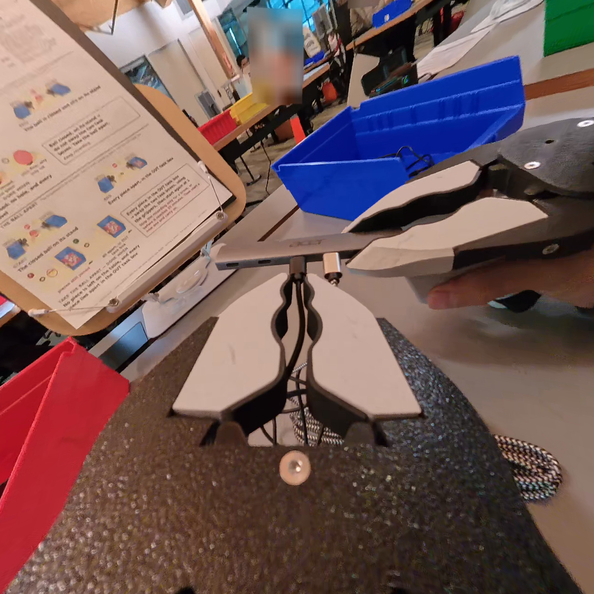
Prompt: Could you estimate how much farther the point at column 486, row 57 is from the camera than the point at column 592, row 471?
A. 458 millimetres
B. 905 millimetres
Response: A

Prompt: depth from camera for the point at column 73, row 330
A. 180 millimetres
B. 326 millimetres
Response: B

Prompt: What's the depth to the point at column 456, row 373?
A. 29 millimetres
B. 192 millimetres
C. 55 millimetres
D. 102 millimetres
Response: B

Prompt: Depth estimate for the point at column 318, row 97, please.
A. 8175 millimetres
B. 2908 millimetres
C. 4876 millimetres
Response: C

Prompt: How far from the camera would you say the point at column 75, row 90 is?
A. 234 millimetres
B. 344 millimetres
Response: B

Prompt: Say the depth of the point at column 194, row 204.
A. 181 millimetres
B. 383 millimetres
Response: B

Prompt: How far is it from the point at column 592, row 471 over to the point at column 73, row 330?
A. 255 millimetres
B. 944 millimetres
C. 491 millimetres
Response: C

